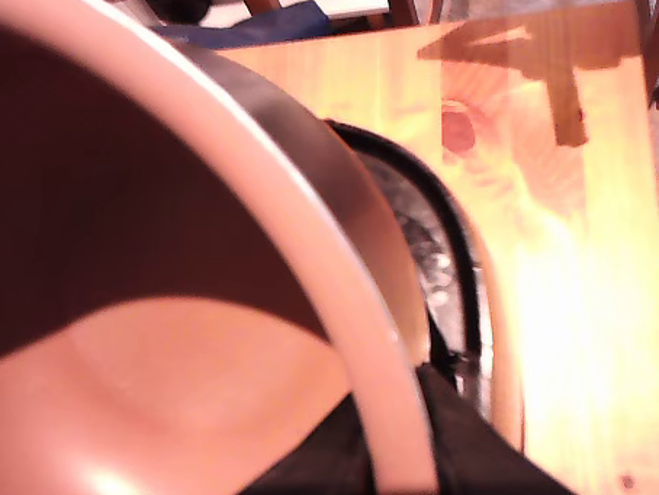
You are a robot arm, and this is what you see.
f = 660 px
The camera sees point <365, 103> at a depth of 0.507 meters.
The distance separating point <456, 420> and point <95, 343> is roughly 0.120 meters.
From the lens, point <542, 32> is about 0.486 meters away.
